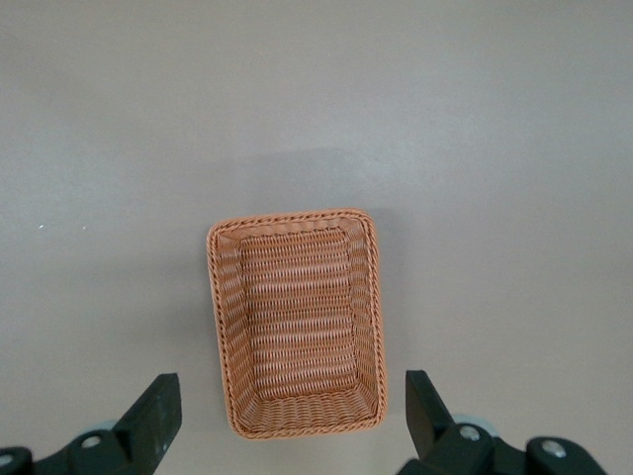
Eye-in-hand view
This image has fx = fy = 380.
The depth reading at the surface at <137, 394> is 636 mm.
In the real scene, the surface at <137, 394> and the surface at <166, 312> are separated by 151 mm, point to point.
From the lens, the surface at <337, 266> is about 612 mm away.
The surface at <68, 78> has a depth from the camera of 582 mm.
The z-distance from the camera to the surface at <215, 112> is 588 mm.
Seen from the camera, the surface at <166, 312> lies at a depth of 623 mm.
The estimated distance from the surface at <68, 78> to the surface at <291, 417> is 628 mm.
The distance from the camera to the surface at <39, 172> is 598 mm.
